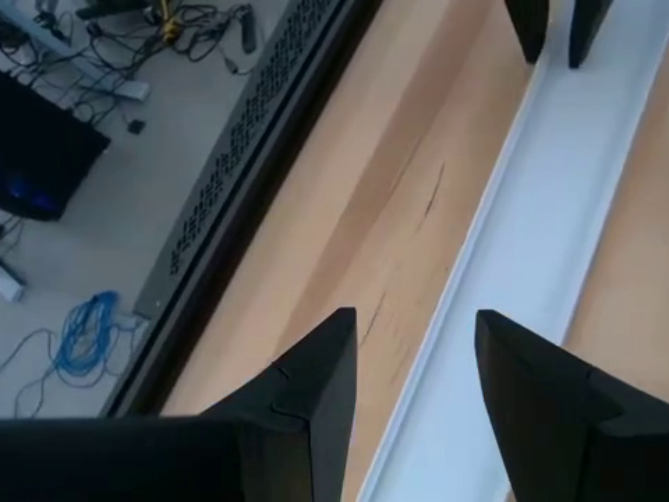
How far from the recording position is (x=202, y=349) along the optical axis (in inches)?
10.31

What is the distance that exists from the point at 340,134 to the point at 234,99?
1642 mm

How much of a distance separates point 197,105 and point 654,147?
6.385 feet

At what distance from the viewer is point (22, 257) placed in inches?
83.84

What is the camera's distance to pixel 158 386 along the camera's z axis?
0.856 ft

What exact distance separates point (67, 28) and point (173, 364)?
2898 mm

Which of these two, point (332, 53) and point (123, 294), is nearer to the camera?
point (332, 53)

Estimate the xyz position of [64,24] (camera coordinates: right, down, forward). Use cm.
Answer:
(-141.2, -119.4, 253.0)

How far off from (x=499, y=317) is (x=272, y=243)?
7.26 inches

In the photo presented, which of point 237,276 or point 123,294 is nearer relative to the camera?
point 237,276

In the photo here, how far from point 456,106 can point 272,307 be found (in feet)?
0.477

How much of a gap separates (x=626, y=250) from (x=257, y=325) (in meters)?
0.181

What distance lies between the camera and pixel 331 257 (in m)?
0.240

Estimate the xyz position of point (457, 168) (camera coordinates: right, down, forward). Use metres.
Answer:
(0.061, -0.041, 0.220)

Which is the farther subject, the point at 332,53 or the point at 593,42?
the point at 332,53

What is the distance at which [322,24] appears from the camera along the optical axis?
0.294m

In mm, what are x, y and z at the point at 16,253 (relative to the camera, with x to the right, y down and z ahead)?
(-1425, 10, 2174)

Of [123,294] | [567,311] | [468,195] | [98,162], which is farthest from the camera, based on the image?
[98,162]

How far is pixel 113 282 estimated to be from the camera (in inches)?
68.36

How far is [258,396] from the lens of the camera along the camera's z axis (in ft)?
0.213

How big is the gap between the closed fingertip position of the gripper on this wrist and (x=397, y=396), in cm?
9.5

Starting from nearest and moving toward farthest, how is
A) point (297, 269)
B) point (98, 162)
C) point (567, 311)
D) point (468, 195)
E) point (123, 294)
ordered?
point (567, 311)
point (468, 195)
point (297, 269)
point (123, 294)
point (98, 162)

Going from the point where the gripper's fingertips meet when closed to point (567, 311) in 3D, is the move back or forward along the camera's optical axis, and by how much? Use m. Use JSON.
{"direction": "forward", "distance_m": 0.060}

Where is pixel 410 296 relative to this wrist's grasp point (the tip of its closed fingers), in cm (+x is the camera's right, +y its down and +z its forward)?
(1.4, 0.1, 9.9)

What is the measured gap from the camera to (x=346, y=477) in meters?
0.191

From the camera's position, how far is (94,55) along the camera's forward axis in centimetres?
239.2

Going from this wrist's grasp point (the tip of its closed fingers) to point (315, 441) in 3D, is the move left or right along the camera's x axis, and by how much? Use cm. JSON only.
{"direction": "left", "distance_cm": 2.4}
